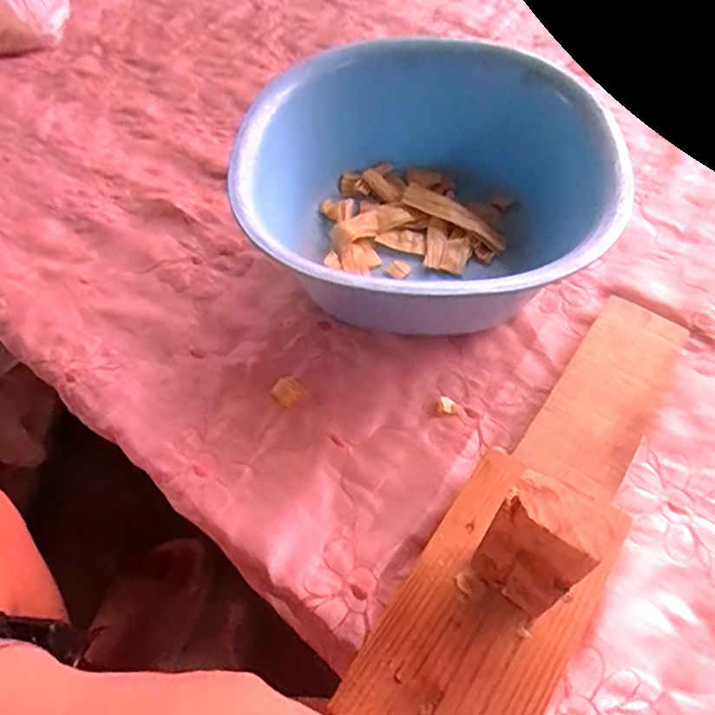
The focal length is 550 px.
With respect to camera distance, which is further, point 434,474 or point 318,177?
point 318,177

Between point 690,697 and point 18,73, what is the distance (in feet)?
2.900

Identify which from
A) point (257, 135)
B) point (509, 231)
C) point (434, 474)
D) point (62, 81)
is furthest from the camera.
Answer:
point (62, 81)

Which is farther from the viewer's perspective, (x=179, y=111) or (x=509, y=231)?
(x=179, y=111)

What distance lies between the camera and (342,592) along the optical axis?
32.5cm

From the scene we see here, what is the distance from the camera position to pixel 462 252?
0.456 metres

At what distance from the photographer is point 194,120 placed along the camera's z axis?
23.87 inches

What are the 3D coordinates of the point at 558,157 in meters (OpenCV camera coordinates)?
(0.156, -0.155, 0.431)

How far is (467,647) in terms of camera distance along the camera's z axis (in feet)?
0.913

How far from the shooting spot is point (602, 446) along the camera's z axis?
1.155 feet

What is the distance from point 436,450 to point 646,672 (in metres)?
0.165

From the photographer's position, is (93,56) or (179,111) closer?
(179,111)

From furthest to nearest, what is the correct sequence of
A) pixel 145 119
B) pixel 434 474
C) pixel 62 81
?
pixel 62 81 > pixel 145 119 > pixel 434 474

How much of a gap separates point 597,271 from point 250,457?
309 mm

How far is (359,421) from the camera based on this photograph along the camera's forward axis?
1.277ft

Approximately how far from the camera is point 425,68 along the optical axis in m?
0.450

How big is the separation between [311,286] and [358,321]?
0.053 m

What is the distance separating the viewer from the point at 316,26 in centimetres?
70.1

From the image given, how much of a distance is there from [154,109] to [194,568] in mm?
537

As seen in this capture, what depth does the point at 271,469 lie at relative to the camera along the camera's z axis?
0.373m

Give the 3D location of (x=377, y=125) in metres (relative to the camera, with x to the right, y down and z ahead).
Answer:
(0.017, -0.200, 0.477)

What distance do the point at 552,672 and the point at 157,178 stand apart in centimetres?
52.3

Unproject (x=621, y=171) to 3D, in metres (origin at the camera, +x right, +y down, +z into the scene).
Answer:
(0.174, -0.123, 0.366)
